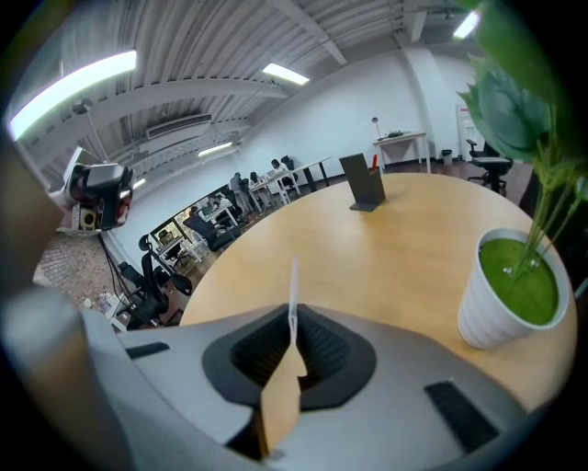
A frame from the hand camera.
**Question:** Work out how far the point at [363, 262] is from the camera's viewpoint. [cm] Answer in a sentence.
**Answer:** From the viewpoint of this photo, the point at [363, 262] is 23.9 centimeters away.

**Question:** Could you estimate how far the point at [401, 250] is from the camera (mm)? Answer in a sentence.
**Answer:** Measured from the camera, the point at [401, 250] is 215 millimeters away.

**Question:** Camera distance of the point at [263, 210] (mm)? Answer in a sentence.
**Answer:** The camera sees the point at [263, 210] at a depth of 4458 millimeters.

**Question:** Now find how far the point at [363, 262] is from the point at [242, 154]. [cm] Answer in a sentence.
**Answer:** The actual distance between the point at [242, 154] and the point at [363, 262] is close to 624.1 centimeters.

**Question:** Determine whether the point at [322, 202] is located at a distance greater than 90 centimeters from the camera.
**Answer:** No.

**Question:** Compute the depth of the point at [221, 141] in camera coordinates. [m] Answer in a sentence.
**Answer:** Looking through the camera, the point at [221, 141] is about 4.546 meters away.

